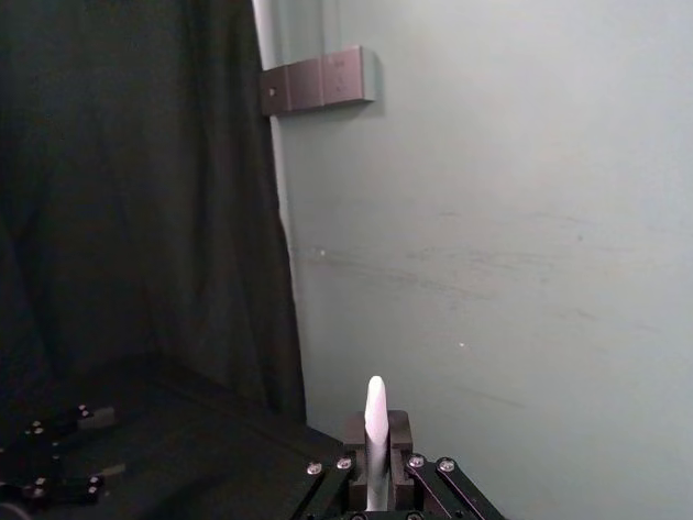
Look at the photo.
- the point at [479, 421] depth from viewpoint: 0.804m
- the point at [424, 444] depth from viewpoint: 0.896m
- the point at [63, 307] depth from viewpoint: 0.803m
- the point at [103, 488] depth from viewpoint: 0.408m
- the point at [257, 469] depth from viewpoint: 0.550m
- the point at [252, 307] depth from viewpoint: 1.003m
